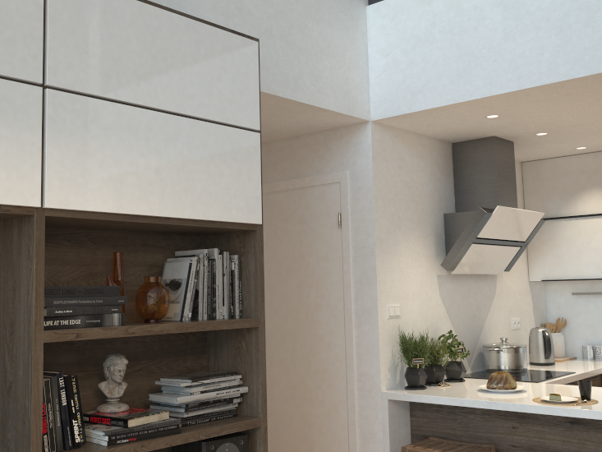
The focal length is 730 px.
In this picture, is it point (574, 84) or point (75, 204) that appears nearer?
point (75, 204)

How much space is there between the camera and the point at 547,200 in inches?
225

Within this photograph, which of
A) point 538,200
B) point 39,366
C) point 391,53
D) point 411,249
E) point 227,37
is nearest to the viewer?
point 39,366

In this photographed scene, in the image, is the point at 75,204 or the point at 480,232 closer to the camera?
the point at 75,204

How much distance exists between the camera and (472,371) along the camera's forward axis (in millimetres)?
4967

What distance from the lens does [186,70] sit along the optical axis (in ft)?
8.98

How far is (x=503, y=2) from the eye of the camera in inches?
148

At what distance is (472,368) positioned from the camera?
196 inches

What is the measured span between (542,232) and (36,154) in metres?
4.42

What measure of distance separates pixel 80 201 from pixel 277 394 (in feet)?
8.62

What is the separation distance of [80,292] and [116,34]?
0.90 meters

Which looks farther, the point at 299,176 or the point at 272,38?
the point at 299,176

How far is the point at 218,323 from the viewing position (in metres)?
2.79

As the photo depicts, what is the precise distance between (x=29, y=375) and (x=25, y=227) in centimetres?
46

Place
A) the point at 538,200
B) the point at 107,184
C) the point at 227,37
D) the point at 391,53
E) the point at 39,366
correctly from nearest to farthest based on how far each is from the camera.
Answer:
the point at 39,366 < the point at 107,184 < the point at 227,37 < the point at 391,53 < the point at 538,200

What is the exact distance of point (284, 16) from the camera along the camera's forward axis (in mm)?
3747

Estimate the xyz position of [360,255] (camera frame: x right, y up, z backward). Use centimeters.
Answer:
(35, -17, -427)

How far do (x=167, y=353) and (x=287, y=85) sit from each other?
4.99ft

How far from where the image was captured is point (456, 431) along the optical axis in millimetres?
4074

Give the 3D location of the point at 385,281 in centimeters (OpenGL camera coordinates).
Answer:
(49, -32, -426)

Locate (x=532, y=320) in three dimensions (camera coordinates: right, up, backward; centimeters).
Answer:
(180, -73, -577)

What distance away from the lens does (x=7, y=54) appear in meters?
2.18

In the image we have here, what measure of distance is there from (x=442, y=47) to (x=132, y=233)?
2076 millimetres
